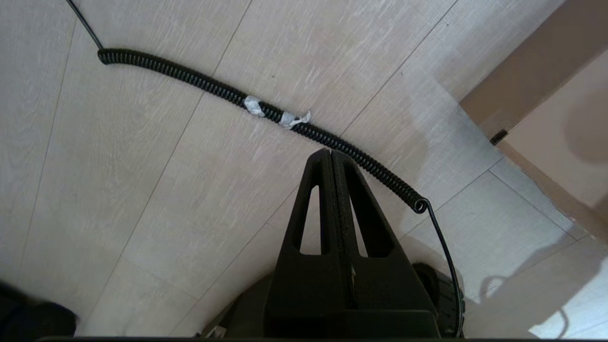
### Checking: how far is pixel x=20, y=84 from my camera right now? Reply in plain English.
52.3 cm, roughly.

### Of the box at x=551, y=117 and pixel x=108, y=134, which lies nearer to the camera? Reply in plain English.
The box at x=551, y=117 is nearer.

### Pixel x=542, y=125 vs pixel x=553, y=65: how much deeper into the scene is the first? Reply in plain English.
About 8.9 cm.

### Find the distance between pixel x=195, y=168 and the camera. Reply in plain English.
Roughly 54.5 cm.

